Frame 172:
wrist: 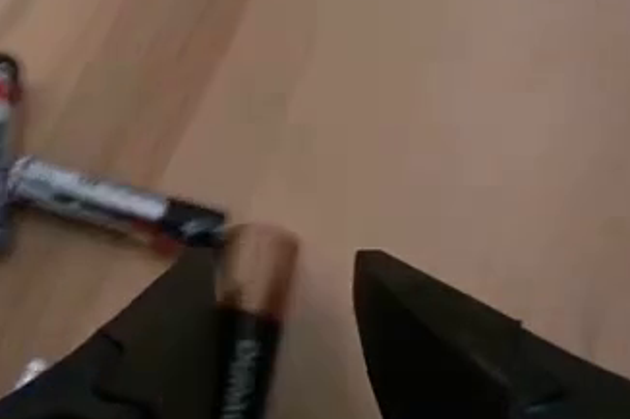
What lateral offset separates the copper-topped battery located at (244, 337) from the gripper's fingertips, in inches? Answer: left by 0.3
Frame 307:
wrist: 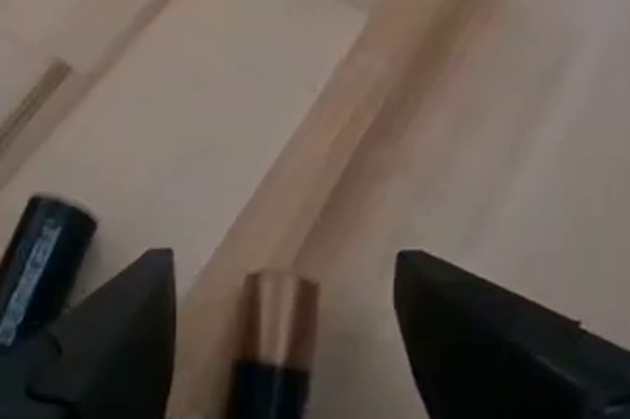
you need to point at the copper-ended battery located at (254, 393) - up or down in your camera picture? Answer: down
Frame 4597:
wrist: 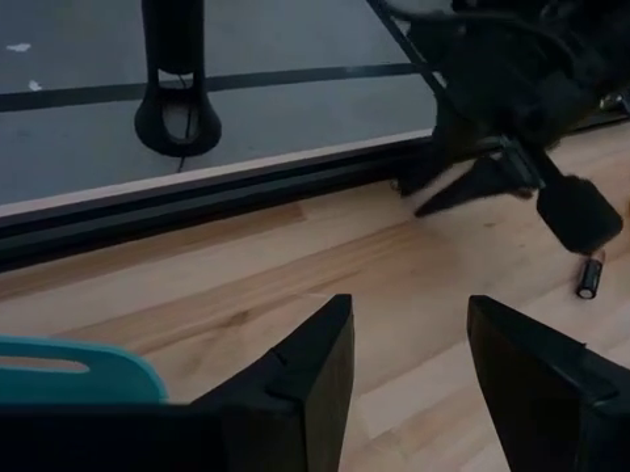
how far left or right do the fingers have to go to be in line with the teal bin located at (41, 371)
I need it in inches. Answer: left by 5.4
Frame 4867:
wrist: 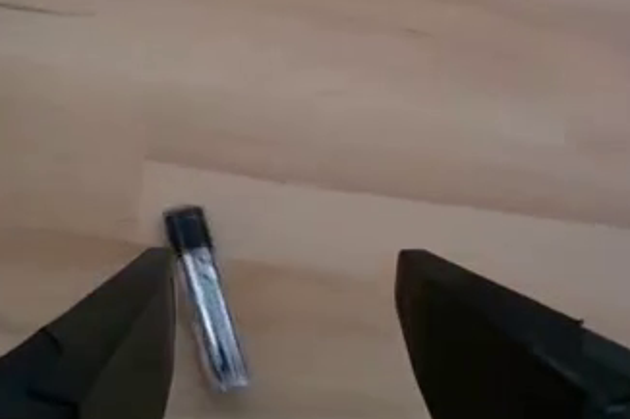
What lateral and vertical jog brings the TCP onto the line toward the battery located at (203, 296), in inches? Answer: left by 0.6 and down by 1.0
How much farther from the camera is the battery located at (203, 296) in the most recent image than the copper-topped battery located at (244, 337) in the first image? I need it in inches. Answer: 1.8
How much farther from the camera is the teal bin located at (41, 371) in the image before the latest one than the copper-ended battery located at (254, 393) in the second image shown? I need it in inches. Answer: 2.2
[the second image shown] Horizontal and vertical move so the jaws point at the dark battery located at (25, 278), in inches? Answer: left by 1.8 and down by 0.0
